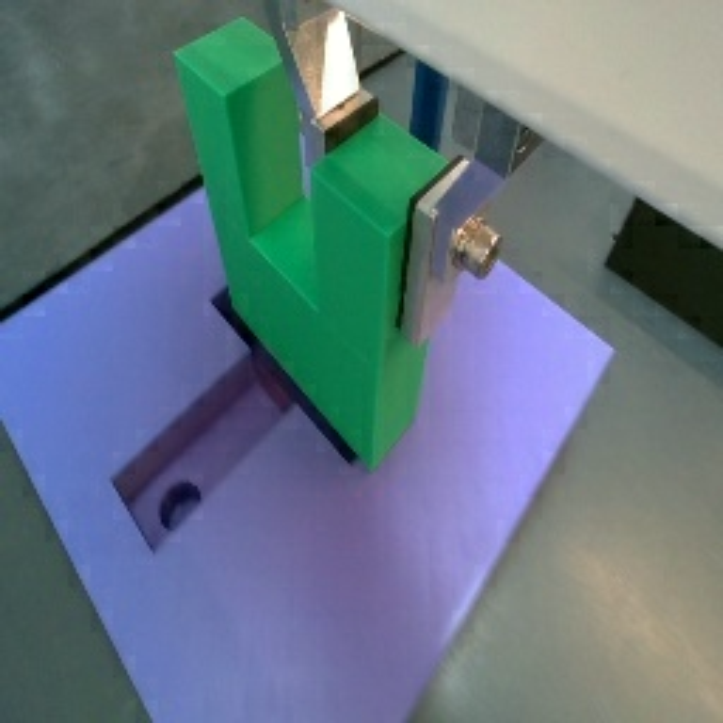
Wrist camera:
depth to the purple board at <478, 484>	189 mm
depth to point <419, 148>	130 mm
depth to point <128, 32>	326 mm
